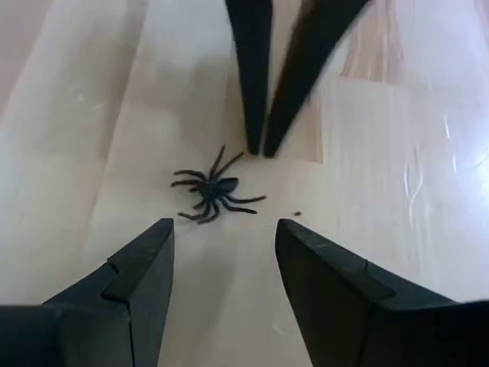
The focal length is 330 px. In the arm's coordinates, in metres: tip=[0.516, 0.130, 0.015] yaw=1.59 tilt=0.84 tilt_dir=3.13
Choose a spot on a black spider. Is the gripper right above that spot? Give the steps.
Black spider: at (215, 188)
Spot straight below the gripper: (230, 250)
Error right in the picture ≈ -0.006 m
Error up in the picture ≈ 0.024 m
Picture right, in the arm's axes = (cos(yaw), sin(yaw)) = (cos(1.59), sin(1.59)) = (-0.019, 1.000)
Picture up, in the arm's axes = (-sin(yaw), cos(yaw)) = (-1.000, -0.019)
Move = error right × picture right + error up × picture up = -0.006 × (-0.019, 1.000) + 0.024 × (-1.000, -0.019) = (-0.024, -0.006) m
New position = tip + move = (0.516, 0.130) + (-0.024, -0.006) = (0.492, 0.124) m
Distance to move = √((-0.024)² + (-0.006)²) = 0.025 m
Lined up (within 0.02 m)? 0.025 ≥ 0.02, so no
